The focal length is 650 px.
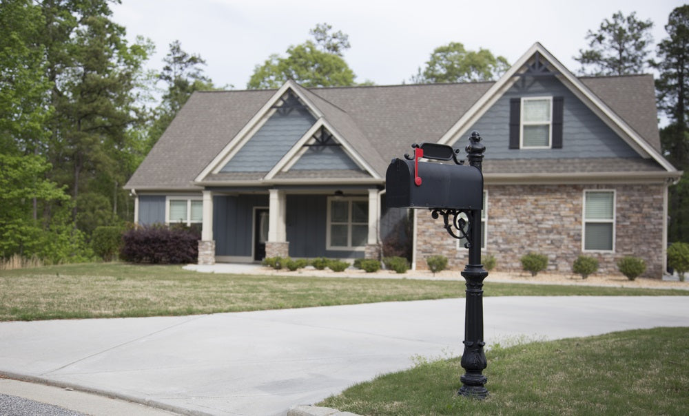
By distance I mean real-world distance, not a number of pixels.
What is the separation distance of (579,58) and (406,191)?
47.8 metres

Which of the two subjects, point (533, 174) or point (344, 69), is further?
point (344, 69)

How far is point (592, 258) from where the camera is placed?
63.5 ft

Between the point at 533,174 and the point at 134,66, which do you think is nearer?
the point at 533,174

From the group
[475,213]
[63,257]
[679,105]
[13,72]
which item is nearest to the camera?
[475,213]

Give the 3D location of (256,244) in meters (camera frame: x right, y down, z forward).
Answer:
(-3.48, 1.46, 25.88)

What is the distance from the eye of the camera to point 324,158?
22609 millimetres

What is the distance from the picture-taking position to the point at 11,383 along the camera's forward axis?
6508mm

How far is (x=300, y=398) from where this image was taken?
595 cm

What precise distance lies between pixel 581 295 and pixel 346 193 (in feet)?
36.2

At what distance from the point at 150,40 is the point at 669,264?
34.3 metres

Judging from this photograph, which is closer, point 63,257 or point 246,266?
point 246,266

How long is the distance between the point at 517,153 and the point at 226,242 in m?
11.8

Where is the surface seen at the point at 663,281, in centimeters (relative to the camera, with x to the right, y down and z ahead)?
(931, 214, 1906)

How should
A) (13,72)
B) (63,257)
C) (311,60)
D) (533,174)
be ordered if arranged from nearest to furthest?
(533,174)
(13,72)
(63,257)
(311,60)

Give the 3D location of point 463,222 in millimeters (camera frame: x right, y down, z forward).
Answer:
(1039, 123, 5703)

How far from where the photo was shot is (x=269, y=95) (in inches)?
1206

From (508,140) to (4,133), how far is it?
2025cm

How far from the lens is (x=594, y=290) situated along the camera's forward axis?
15992 mm

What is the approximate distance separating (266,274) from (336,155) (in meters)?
5.10

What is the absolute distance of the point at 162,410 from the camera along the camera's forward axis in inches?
225

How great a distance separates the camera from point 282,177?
2239 centimetres

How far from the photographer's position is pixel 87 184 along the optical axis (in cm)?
3875
